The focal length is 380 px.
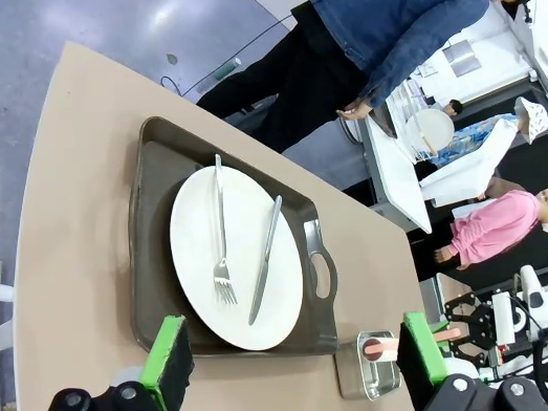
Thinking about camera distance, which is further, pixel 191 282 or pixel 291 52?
pixel 291 52

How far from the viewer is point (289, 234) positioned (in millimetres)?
612

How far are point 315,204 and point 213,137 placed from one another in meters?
0.286

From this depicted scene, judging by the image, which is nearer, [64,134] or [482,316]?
[64,134]

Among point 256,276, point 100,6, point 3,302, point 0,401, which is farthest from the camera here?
point 100,6

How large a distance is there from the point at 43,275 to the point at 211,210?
237mm

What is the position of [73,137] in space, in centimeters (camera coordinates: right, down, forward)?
(-21.9, -7.5, 37.5)

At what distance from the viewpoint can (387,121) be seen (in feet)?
5.271

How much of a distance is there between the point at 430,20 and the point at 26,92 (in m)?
1.487

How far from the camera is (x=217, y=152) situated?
52.6 cm

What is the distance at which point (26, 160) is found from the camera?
48.03 inches

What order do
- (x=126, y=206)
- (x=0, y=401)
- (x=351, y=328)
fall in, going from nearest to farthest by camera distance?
(x=126, y=206) → (x=351, y=328) → (x=0, y=401)

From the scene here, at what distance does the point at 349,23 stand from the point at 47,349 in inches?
42.90

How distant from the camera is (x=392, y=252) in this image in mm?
1068

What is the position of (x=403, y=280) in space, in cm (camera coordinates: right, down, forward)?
(38.5, 22.1, 107.2)

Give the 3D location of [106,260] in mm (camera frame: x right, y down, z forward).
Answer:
(-170, 54, 359)

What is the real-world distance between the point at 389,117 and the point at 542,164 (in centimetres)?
333.3

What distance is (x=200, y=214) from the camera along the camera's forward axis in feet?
1.551

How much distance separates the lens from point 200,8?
2537mm

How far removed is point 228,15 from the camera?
2.858 meters

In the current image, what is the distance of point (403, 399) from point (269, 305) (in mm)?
530

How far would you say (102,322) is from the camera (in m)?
0.329

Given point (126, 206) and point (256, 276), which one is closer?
point (126, 206)
